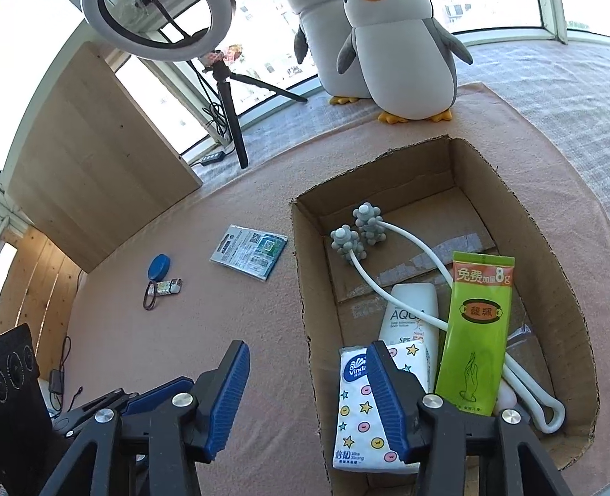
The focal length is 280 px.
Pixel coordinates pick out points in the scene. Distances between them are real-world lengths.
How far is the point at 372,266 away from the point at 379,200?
0.217 ft

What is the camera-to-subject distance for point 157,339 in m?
0.349

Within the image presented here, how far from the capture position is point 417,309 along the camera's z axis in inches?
7.33

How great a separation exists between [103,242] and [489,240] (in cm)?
80.8

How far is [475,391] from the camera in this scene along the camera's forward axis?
0.426ft

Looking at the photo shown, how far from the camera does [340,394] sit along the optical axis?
14.7 centimetres

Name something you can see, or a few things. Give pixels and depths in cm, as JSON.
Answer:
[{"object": "open cardboard box", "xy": [309, 306], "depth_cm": 19.6}, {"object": "printed sachet", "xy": [249, 251], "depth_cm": 33.3}, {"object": "tripod", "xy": [226, 106], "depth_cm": 41.8}, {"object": "blue cap", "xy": [158, 266], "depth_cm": 42.1}, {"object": "white Aqua bottle", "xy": [408, 315], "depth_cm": 18.5}, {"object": "grey-headed massager", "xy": [351, 242], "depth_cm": 22.3}]

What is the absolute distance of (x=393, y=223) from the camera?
260 mm

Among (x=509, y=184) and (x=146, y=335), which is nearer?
(x=509, y=184)

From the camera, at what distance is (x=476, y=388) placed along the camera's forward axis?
5.12 inches

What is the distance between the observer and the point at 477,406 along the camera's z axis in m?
0.125

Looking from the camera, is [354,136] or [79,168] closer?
[354,136]

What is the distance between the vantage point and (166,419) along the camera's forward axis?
6.1 cm

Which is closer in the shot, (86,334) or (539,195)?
(539,195)

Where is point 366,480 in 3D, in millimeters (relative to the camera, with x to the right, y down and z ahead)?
(45, 167, 146)

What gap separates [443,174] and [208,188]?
410 mm

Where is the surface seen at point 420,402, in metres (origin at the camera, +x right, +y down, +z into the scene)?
(0.036, 0.047, 0.071)

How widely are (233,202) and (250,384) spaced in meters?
0.277
